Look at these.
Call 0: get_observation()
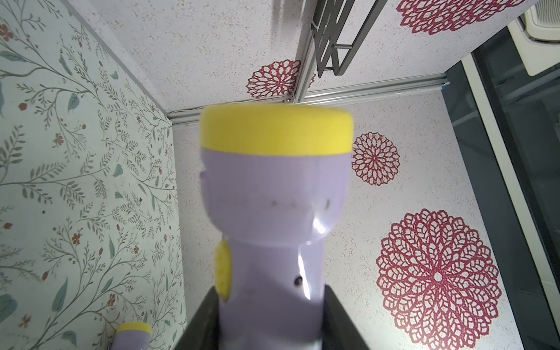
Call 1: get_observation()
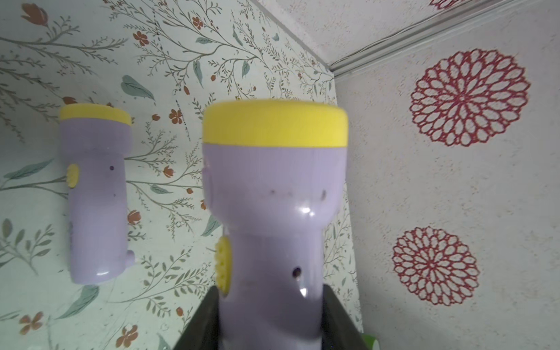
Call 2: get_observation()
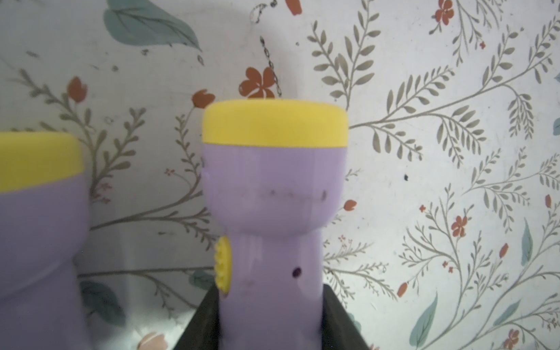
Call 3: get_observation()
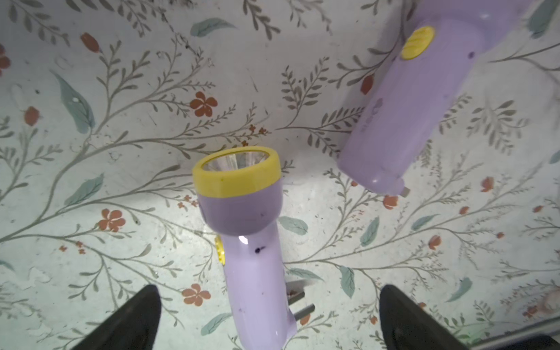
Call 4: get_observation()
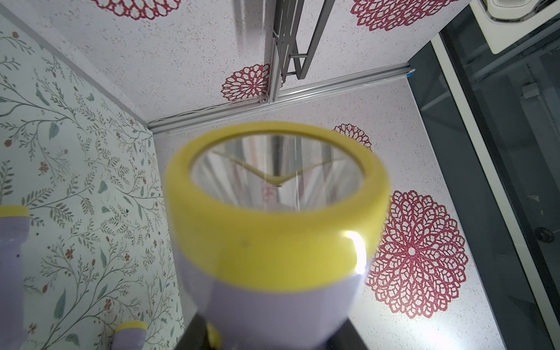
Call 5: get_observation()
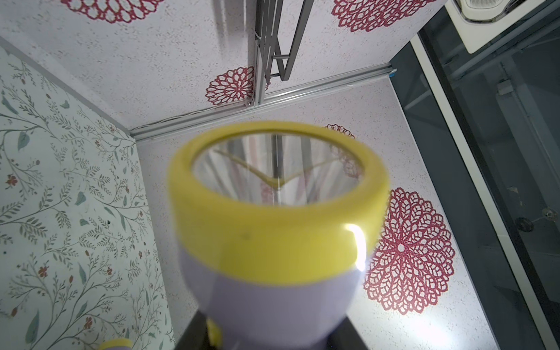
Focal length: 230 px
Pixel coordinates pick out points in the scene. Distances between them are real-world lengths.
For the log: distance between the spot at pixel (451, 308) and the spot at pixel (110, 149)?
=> Approximately 1.130 meters.
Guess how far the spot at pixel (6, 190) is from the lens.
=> Approximately 0.257 meters.
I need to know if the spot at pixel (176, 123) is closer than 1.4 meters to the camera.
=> Yes.
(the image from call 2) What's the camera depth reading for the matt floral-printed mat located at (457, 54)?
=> Approximately 0.124 meters.
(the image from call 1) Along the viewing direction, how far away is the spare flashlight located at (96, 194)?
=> Approximately 0.160 meters.
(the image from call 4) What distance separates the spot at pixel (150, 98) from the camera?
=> Approximately 0.597 meters.
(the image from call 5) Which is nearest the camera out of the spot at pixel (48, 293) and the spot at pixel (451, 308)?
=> The spot at pixel (48, 293).
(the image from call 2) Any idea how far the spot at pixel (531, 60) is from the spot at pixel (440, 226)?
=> Approximately 0.111 meters.
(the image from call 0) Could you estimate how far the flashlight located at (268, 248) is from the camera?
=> Approximately 0.066 meters.
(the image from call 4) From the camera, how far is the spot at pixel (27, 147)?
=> Approximately 0.270 meters.
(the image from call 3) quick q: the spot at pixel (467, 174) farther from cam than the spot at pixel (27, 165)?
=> Yes.
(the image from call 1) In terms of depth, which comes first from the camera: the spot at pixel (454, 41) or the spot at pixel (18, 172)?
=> The spot at pixel (18, 172).
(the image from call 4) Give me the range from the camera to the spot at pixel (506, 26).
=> Approximately 1.583 meters.
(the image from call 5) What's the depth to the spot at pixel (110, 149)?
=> Approximately 0.505 meters.
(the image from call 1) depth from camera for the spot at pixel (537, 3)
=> Approximately 0.476 meters.
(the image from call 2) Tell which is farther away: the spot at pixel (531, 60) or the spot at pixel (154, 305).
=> The spot at pixel (531, 60).
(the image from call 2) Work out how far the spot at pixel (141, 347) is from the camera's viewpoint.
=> Approximately 0.090 meters.
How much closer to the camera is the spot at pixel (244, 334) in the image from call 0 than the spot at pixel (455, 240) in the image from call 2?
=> 0.070 meters.
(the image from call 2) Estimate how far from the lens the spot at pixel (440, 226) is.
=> Approximately 0.136 meters.
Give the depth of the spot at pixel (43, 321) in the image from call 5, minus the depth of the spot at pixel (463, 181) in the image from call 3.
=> 0.087 meters.
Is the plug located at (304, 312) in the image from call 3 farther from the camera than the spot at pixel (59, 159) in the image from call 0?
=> No.
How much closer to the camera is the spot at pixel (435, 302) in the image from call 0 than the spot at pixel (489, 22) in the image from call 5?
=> 0.851 meters.
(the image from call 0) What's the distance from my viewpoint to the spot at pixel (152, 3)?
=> Approximately 0.364 meters.
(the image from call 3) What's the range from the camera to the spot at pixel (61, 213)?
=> Approximately 0.134 meters.
